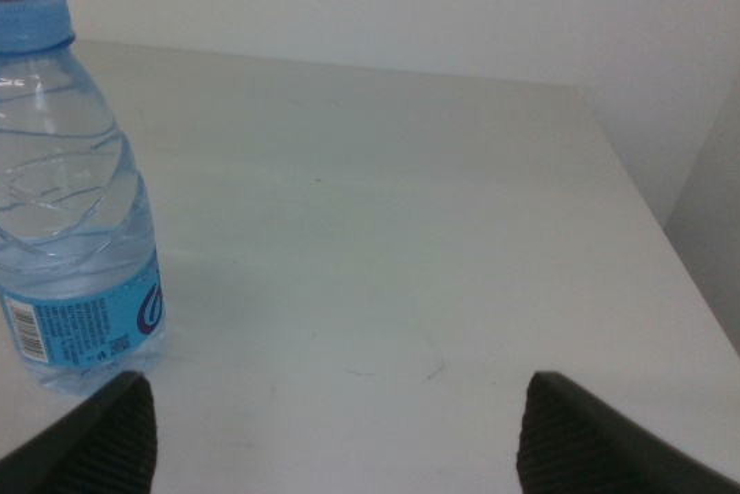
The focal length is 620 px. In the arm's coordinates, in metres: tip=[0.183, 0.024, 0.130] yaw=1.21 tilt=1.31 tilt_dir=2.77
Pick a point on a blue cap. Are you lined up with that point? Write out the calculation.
Blue cap: at (13, 26)
Going straight down, the gripper lands: below the picture
Offset right in the picture: about -0.098 m
Offset up in the picture: about 0.110 m
Picture right, in the arm's axes = (cos(yaw), sin(yaw)) = (cos(1.21), sin(1.21)) = (0.353, 0.936)
Picture up, in the arm's axes = (-sin(yaw), cos(yaw)) = (-0.936, 0.353)
Move = offset right * picture right + offset up * picture up = -0.098 * (0.353, 0.936) + 0.110 * (-0.936, 0.353) = (-0.138, -0.053) m
Target = tip + move = (0.183, 0.024) + (-0.138, -0.053) = (0.045, -0.029) m
Distance to move = sqrt((-0.138)^2 + (-0.053)^2) = 0.148 m
Lined up (within 0.02 m)? 0.148 >= 0.02, so no
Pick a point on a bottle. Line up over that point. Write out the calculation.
Bottle: at (58, 199)
Going straight down, the gripper lands: below the picture
Offset right in the picture: about -0.094 m
Offset up in the picture: about 0.108 m
Picture right, in the arm's axes = (cos(yaw), sin(yaw)) = (cos(1.21), sin(1.21)) = (0.353, 0.936)
Picture up, in the arm's axes = (-sin(yaw), cos(yaw)) = (-0.936, 0.353)
Move = offset right * picture right + offset up * picture up = -0.094 * (0.353, 0.936) + 0.108 * (-0.936, 0.353) = (-0.134, -0.050) m
Target = tip + move = (0.183, 0.024) + (-0.134, -0.050) = (0.049, -0.026) m
Distance to move = sqrt((-0.134)^2 + (-0.050)^2) = 0.143 m
Lined up already (within 0.02 m)? 0.143 >= 0.02, so no
